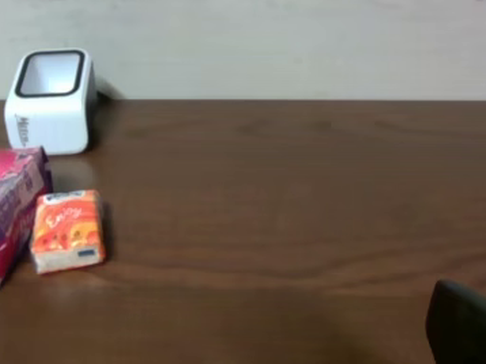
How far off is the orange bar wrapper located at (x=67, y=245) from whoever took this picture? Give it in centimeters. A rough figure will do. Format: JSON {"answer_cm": 32}
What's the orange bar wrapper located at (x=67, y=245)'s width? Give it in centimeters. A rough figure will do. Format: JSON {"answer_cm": 5}
